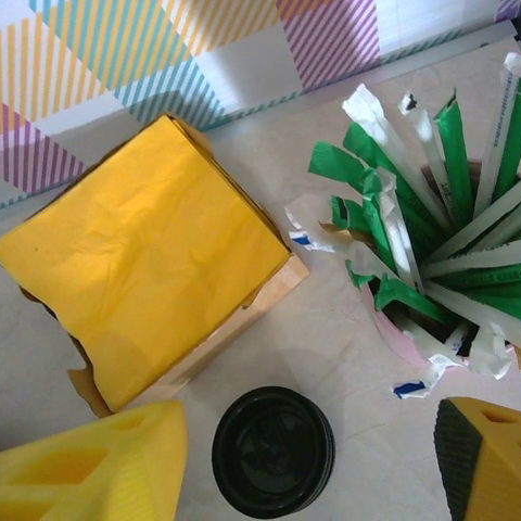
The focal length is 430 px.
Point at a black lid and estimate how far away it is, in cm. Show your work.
Location: (272, 450)
Opposite edges: (212, 453), (334, 453)
Size in the image = 334 - 212 = 122 px
Physical size ≈ 9.3 cm
Depth = focal length · physical size / size in the image = 430 · 9.3 / 122 = 32.8 cm
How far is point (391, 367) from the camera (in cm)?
35.6
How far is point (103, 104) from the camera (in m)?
0.417
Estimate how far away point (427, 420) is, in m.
0.339
